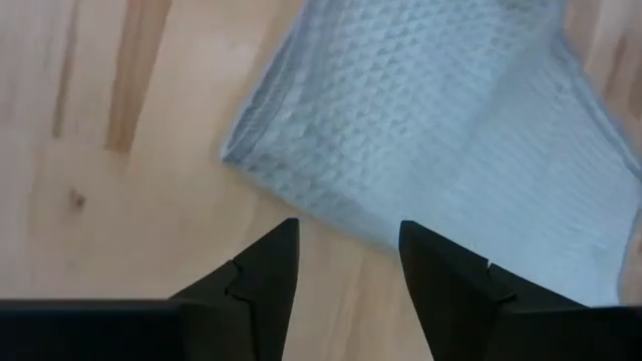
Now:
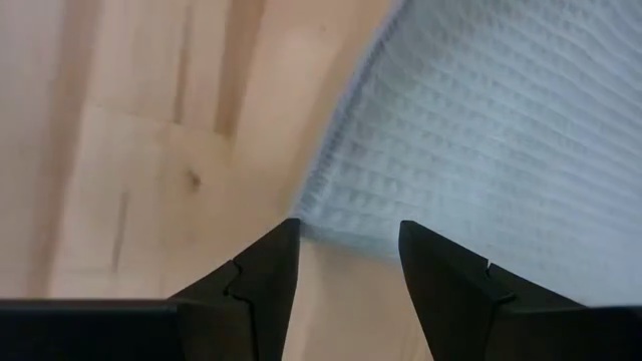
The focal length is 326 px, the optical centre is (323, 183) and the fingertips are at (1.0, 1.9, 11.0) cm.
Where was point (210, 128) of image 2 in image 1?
[99, 144]
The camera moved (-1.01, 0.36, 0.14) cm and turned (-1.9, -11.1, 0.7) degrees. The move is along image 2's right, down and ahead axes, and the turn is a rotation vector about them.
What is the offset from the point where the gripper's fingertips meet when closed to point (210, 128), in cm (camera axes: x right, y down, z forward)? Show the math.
Match in image 1: (99, 144)
Lens distortion: small
With the camera's turn undone = (99, 144) rotated by (1.9, 11.1, -0.7) degrees = (181, 140)
Parallax in x = 181 − 210 = -29 px
Pixels from centre = 181 − 323 = -142 px
Depth = (focal length × move right − pixels from centre × move ahead) ÷ parallax = (326 × (-1.01) − (-142) × 0.14) ÷ (-29) = (-329.26 − (-19.88)) ÷ (-29) = -309.38 ÷ (-29) = 10.7 cm
Right of the camera = (x − centre x) × depth ÷ focal length = (210 − 323) × 10.7 ÷ 326 = -3.7 cm
Down from the camera = (y − centre y) × depth ÷ focal length = (128 − 183) × 10.7 ÷ 326 = -1.8 cm
From the fingertips = (right, down, depth) − fingertips = (-3.7, -1.8, 10.7) − (1.0, 1.9, 11.0) = (-4.7, -3.7, -0.3) cm
Between the fingers? no
